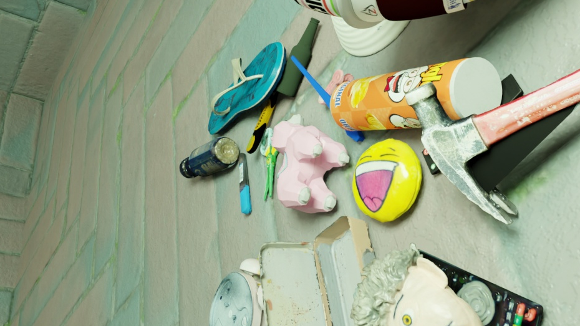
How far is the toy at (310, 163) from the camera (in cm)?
76.9
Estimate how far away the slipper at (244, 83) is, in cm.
98.2
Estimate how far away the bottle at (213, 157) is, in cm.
103.7
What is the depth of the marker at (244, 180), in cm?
94.2
